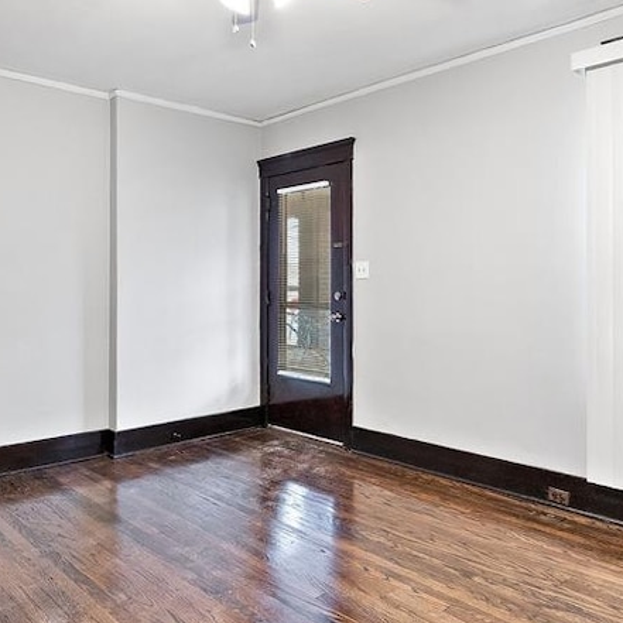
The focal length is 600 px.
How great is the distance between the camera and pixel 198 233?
15.9 ft

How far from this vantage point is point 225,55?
3686 millimetres

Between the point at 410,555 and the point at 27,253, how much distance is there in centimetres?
309

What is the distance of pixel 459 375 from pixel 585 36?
205 cm

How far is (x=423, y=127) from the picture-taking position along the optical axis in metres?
3.94

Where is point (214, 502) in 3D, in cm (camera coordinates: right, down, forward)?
(-55, 107, 346)

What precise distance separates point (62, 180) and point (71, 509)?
2.22 meters

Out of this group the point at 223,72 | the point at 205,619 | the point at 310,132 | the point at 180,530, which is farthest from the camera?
the point at 310,132

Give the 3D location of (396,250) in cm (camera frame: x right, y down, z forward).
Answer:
(59, -42, 414)

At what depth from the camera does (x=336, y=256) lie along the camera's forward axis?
180 inches

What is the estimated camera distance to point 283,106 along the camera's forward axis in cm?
478

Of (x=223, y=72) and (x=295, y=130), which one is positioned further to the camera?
(x=295, y=130)

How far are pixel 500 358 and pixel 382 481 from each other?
1064 mm

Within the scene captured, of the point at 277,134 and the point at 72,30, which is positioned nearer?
the point at 72,30

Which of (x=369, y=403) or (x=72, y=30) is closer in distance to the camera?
(x=72, y=30)

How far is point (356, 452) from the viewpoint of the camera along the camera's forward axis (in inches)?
174

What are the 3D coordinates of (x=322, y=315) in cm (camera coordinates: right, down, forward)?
(9, 3, 474)

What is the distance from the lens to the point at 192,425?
479cm

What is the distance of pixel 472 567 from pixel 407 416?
4.94 feet

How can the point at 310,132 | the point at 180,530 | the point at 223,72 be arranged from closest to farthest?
the point at 180,530 → the point at 223,72 → the point at 310,132

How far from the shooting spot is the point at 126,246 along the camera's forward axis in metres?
4.41

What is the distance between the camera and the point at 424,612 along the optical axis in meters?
2.28

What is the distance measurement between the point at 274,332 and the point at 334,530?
2356mm
